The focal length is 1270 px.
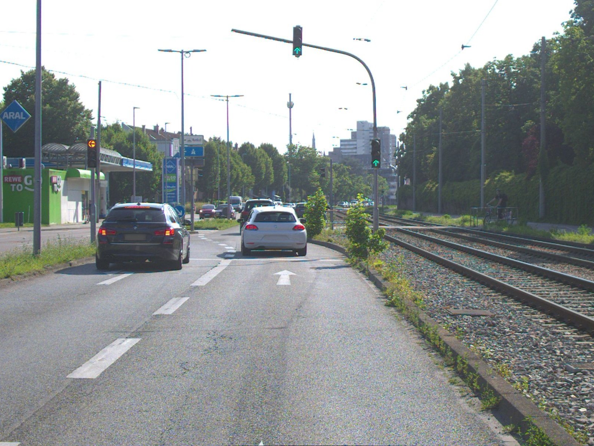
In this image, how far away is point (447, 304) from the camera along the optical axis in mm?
19051

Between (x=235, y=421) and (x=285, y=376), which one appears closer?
(x=235, y=421)

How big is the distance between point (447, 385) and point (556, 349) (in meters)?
3.00

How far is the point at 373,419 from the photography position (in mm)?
9448

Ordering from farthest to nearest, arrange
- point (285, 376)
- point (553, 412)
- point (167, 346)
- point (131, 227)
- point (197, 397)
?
point (131, 227), point (167, 346), point (285, 376), point (197, 397), point (553, 412)

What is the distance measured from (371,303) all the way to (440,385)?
8.74m

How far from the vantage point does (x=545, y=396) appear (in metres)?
10.0

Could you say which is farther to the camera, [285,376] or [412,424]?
[285,376]

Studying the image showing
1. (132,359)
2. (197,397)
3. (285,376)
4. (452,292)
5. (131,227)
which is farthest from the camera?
(131,227)

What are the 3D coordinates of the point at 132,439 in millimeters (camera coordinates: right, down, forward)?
(-1098, 1433, 8505)

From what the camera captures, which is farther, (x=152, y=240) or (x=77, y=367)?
(x=152, y=240)

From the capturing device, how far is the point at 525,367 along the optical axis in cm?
1223

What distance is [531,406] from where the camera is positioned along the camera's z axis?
9270 millimetres

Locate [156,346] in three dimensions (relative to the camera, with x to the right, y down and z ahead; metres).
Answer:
(-1.55, 1.35, 14.05)

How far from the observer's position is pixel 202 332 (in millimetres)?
15474

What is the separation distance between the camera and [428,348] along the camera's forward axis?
14.1 metres

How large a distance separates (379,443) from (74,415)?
2.41 metres

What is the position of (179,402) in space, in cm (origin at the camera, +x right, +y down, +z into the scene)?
(-93, 141, 1009)

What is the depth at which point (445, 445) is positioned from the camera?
8.45m

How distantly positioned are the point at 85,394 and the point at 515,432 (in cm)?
364

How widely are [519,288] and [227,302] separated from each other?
20.6 feet

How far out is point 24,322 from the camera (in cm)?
1668

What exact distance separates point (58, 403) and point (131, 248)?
1709cm
